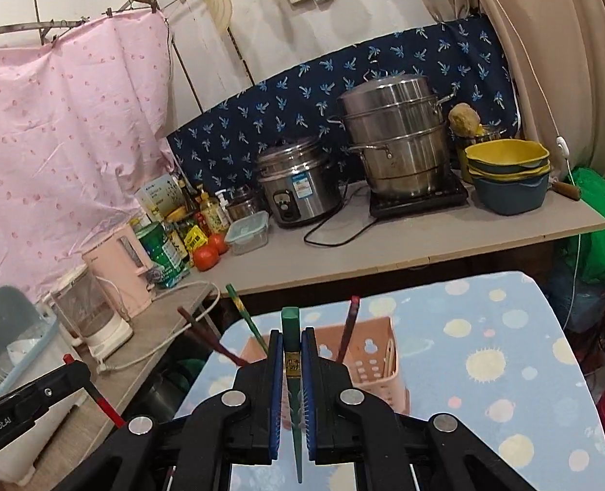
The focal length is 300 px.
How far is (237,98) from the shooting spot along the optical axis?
109.4cm

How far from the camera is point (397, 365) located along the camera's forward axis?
0.30 m

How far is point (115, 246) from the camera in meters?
0.74

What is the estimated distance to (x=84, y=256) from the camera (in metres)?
0.70

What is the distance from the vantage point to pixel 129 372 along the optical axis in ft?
1.73

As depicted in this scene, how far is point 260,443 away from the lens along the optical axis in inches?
2.30

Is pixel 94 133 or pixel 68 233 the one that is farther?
pixel 94 133

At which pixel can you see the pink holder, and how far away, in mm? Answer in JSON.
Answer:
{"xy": [377, 352], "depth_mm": 347}

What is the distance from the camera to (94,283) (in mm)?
671

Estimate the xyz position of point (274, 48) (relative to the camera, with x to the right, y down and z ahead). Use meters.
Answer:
(-0.110, -0.831, 1.064)

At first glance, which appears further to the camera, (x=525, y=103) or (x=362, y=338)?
(x=525, y=103)

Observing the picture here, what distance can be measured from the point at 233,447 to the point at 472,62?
1.15 metres

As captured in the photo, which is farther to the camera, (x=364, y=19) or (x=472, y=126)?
(x=364, y=19)

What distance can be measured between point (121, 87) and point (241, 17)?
1.917 ft

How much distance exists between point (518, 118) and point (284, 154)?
81.9 centimetres

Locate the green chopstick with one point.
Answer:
(294, 405)

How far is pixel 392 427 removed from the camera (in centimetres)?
5.8

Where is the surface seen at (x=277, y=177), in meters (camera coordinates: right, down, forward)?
(-0.076, -0.212, 0.922)

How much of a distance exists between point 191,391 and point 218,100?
3.918 feet
